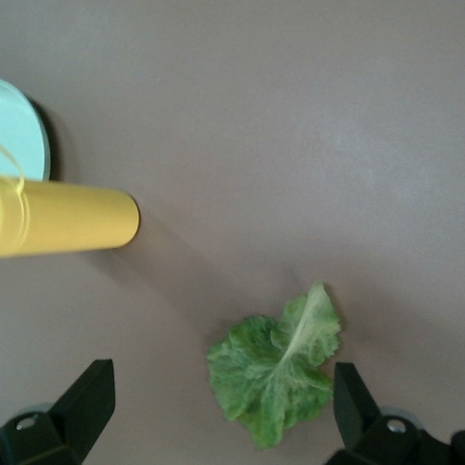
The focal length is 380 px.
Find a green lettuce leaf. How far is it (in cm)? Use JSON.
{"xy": [270, 387], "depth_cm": 35.0}
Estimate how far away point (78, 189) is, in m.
0.34
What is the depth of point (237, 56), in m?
0.37
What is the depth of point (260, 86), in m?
0.36
